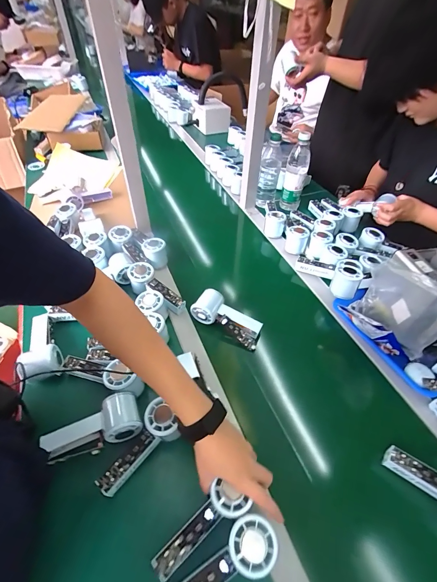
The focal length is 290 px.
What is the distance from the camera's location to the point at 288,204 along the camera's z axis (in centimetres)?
91.7

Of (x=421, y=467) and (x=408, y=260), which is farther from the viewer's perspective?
(x=408, y=260)

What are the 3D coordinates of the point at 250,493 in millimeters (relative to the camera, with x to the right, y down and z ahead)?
(41, 260, 374)

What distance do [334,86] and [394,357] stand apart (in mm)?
985

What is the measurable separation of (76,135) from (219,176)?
1.841 feet

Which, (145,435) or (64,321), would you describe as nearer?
(145,435)

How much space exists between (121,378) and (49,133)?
102.9 centimetres

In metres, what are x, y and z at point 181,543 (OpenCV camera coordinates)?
(-0.047, 0.318, 0.368)

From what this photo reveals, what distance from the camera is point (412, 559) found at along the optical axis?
1559 mm

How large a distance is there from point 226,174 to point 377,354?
743 mm

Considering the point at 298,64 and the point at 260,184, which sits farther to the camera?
the point at 298,64

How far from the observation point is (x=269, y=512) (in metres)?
0.378

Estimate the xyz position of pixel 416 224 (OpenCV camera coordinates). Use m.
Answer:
(0.579, -0.195, 0.853)

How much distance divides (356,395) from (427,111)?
2.384ft

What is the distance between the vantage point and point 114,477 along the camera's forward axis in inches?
16.36

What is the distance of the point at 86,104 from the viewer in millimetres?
1448

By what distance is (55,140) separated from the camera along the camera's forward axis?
3.506 feet

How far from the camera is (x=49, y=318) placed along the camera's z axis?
61.1cm

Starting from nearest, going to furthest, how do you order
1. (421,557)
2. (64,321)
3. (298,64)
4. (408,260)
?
(408,260)
(64,321)
(298,64)
(421,557)

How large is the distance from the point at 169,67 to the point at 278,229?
1688mm

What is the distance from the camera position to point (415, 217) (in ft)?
2.758

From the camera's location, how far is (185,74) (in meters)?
1.841

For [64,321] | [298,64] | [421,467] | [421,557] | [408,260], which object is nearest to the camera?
[421,467]
